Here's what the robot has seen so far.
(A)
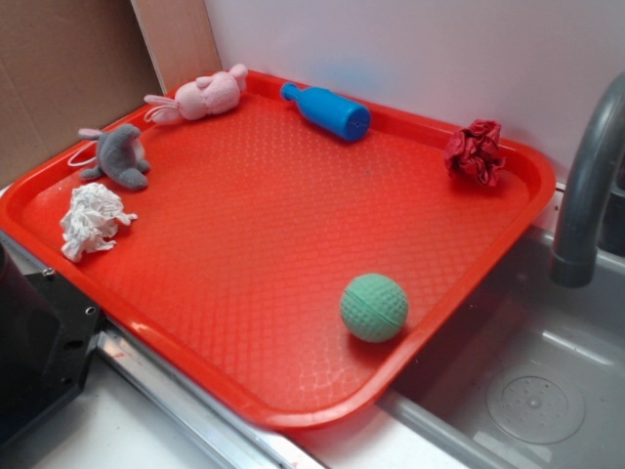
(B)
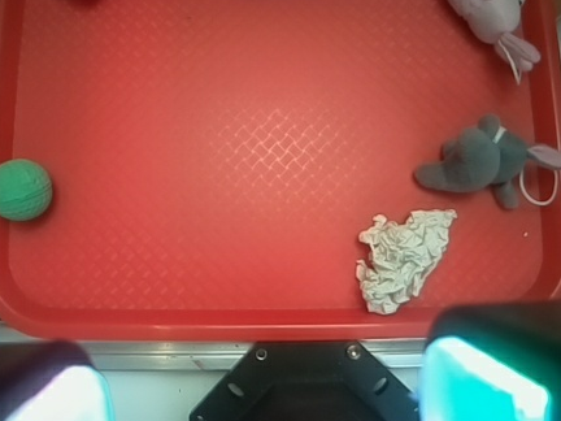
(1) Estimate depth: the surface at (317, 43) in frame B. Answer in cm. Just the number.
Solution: 31.9
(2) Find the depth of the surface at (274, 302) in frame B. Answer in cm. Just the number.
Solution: 30.3
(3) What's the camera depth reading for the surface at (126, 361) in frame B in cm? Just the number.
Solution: 30.2
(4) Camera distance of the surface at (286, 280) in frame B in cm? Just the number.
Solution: 30.4
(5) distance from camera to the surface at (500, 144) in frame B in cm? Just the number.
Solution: 28.0
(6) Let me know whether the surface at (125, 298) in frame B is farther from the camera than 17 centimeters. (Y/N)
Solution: Y.
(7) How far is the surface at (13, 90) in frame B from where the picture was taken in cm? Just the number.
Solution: 30.7
